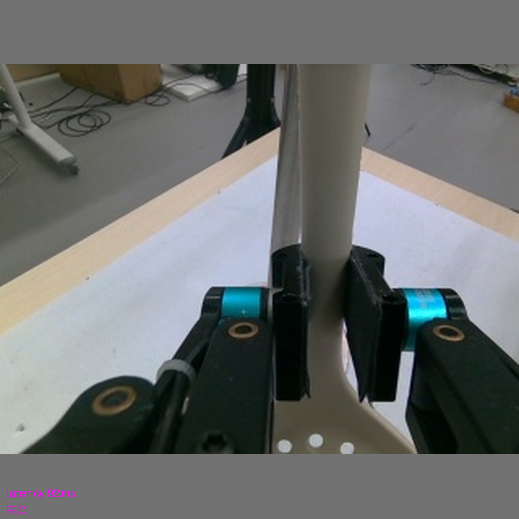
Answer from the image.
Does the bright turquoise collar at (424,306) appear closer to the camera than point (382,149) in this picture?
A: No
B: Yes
B
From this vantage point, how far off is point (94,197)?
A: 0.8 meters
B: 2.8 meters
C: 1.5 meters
C
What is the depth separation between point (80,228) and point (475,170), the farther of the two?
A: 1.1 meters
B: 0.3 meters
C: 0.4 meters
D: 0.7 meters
C
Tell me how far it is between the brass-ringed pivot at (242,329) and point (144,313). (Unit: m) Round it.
0.3 meters.
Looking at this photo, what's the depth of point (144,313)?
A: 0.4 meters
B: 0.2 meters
A
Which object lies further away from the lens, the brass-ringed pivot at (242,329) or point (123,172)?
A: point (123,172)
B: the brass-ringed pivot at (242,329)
A
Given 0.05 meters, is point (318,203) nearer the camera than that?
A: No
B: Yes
A
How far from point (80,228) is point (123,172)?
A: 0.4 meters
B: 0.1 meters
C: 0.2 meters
A
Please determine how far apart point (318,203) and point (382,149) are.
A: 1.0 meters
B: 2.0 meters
B
